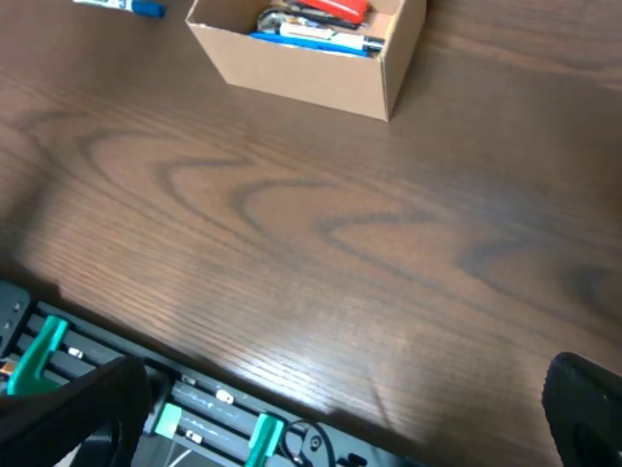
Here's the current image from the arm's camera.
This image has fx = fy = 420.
Please report the up or down distance, in the wrist camera image, between the gripper's pointing line and the box at (347, 83). Round it. up by 3 cm
By how much should the gripper move forward to bring its tips level with the box at (347, 83)? Round it. 34 cm
